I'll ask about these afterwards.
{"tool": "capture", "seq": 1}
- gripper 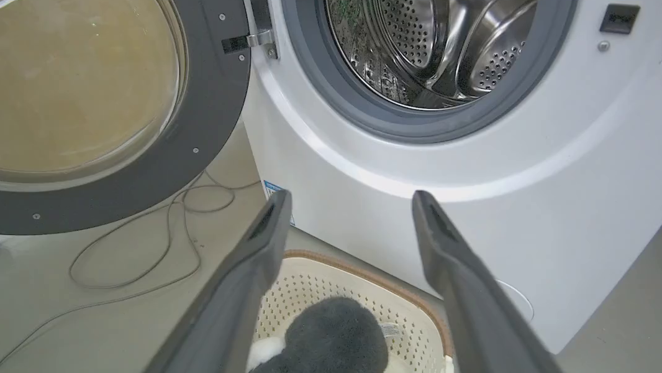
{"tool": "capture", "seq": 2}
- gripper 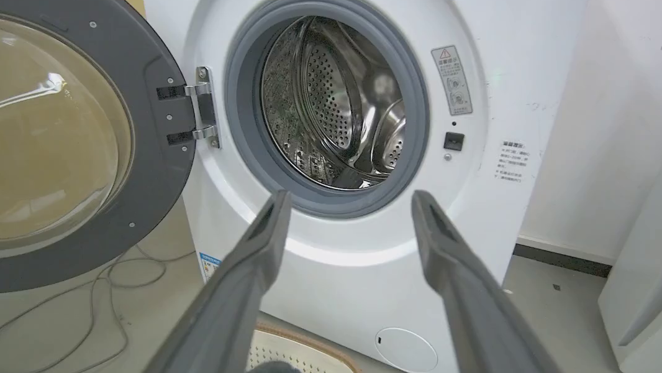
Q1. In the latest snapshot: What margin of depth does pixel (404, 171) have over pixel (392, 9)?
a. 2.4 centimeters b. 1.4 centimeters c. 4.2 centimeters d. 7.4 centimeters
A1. d

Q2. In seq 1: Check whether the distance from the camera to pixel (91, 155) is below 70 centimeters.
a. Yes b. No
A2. a

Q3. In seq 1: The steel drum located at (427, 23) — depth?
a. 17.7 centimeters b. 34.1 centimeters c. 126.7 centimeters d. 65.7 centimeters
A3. d

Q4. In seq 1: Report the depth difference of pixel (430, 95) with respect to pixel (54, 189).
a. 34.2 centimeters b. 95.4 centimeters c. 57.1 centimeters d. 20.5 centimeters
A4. a

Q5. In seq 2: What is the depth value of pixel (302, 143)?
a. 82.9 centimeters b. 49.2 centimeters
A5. a

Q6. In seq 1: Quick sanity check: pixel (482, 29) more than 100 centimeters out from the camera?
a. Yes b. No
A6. b

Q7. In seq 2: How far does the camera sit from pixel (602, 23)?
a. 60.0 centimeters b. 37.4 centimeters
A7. a

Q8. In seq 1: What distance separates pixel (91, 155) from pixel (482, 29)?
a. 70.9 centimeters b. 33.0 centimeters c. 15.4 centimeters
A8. a

